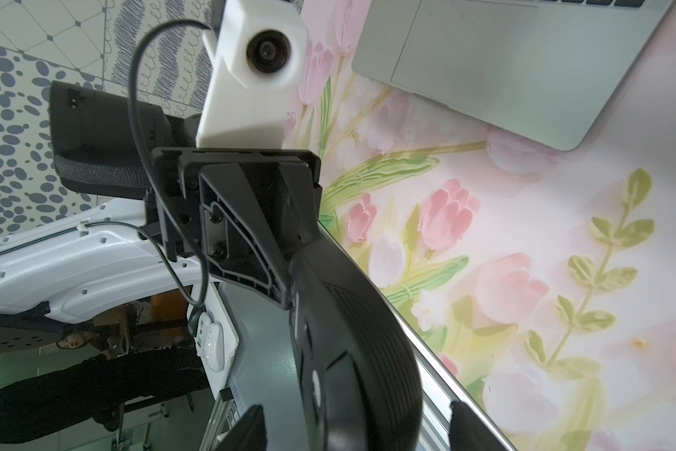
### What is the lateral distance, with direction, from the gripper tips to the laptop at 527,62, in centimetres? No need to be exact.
Best guess: 15 cm right.

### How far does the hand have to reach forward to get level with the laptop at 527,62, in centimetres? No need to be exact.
About 24 cm along the axis.

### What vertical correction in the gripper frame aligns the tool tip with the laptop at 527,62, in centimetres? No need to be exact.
Go 11 cm up.

